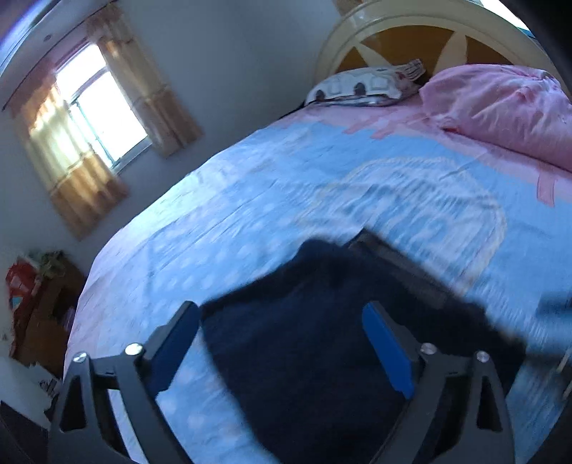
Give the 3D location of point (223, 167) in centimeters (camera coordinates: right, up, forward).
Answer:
(-22.8, 31.5, 84.8)

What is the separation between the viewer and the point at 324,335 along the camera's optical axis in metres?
0.208

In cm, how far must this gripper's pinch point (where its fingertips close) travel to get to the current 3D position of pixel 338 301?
12.1

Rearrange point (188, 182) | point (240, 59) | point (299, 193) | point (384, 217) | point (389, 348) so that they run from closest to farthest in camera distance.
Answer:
point (389, 348), point (384, 217), point (299, 193), point (188, 182), point (240, 59)

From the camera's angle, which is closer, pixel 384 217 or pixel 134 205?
pixel 384 217

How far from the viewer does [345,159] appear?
474 mm

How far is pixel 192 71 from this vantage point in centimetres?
132.7

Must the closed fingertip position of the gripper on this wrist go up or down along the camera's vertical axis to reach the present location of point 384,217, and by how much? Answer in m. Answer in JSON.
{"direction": "up", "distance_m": 0.076}

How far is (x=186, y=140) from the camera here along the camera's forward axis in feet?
5.105

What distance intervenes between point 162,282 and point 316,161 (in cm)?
47.2

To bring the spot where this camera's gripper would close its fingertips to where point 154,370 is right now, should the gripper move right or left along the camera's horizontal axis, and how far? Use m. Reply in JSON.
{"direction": "left", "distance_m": 0.046}

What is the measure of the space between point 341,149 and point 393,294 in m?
0.437

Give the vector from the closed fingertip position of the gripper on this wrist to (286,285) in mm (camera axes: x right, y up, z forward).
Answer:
(9, -18, 139)

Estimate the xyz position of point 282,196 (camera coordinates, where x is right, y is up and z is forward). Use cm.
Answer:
(0.7, 10.3, 46.9)

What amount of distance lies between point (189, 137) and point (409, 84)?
1.620 m

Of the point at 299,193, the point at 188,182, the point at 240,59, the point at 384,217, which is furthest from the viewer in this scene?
the point at 240,59

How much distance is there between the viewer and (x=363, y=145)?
49.5 centimetres

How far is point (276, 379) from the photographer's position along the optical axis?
0.193 m

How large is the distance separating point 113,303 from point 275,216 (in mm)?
529

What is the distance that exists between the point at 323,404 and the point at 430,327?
12.5 centimetres

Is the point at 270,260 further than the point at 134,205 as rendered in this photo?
No

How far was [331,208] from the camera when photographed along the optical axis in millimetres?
376

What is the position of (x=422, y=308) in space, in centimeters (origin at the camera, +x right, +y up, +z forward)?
(14.3, -6.6, 17.9)

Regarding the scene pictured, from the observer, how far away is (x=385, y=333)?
81 mm

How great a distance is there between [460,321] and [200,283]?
0.398m

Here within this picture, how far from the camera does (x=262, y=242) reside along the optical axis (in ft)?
1.270

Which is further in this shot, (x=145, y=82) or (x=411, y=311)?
(x=145, y=82)
